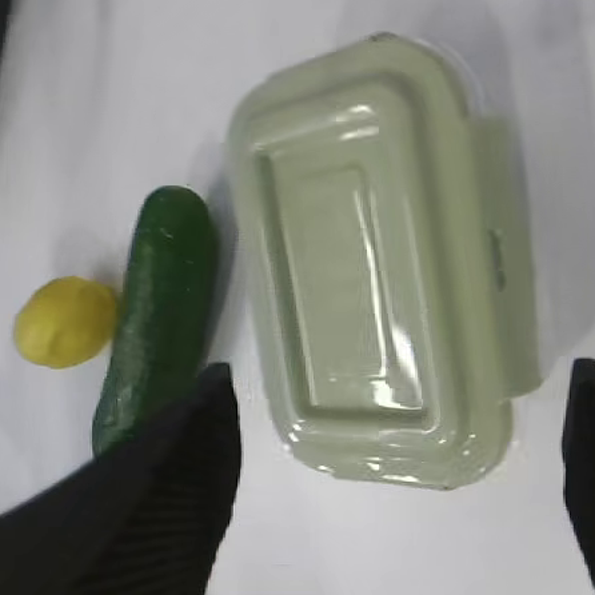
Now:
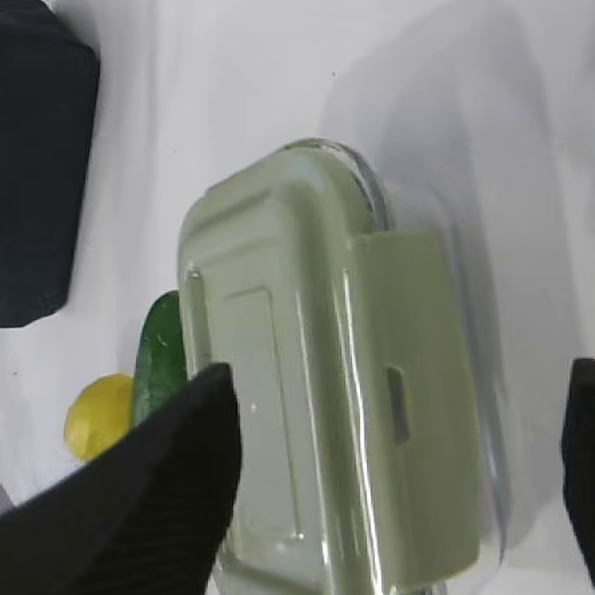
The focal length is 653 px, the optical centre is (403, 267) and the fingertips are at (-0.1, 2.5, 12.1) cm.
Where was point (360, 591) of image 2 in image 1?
[467, 402]
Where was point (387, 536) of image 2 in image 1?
[491, 359]
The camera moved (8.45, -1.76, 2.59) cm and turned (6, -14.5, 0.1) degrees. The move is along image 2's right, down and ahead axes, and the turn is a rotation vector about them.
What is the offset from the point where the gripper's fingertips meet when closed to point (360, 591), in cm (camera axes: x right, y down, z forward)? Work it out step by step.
Same point in image 1: (467, 402)
Lens distortion: small
Corrected for the turn = (467, 402) rotated by (-6, 14.5, -0.1) degrees = (647, 486)
Disparity in x = 647 - 360 = 287 px
Pixels from centre = 647 - 403 = 244 px
Depth = (focal length * move right - pixels from centre * move ahead) / disparity = (653 * 8.45 - 244 * 2.59) / 287 = (5517.85 - 631.96) / 287 = 4885.89 / 287 = 17.0 cm
Right of the camera = (x - centre x) * depth / focal length = (360 - 403) * 17.0 / 653 = -1.1 cm
Down from the camera = (y - centre y) * depth / focal length = (591 - 267) * 17.0 / 653 = 8.4 cm
Offset = (right, down, depth) - fingertips = (-1.1, 8.4, 17.0) - (-0.1, 2.5, 12.1) = (-1.0, 5.9, 4.9) cm
If I closed now, would that point be between the fingertips? no
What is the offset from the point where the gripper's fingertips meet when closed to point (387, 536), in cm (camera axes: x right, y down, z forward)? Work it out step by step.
Same point in image 1: (491, 359)
Lens distortion: small
Corrected for the turn = (491, 359) rotated by (-6, 14.5, -0.1) degrees = (674, 439)
Disparity in x = 674 - 387 = 287 px
Pixels from centre = 674 - 403 = 271 px
Depth = (focal length * move right - pixels from centre * move ahead) / disparity = (653 * 8.45 - 271 * 2.59) / 287 = (5517.85 - 701.89) / 287 = 4815.96 / 287 = 16.8 cm
Right of the camera = (x - centre x) * depth / focal length = (387 - 403) * 16.8 / 653 = -0.4 cm
Down from the camera = (y - centre y) * depth / focal length = (536 - 267) * 16.8 / 653 = 6.9 cm
Offset = (right, down, depth) - fingertips = (-0.4, 6.9, 16.8) - (-0.1, 2.5, 12.1) = (-0.3, 4.4, 4.7) cm
If I closed now, would that point be between the fingertips? no
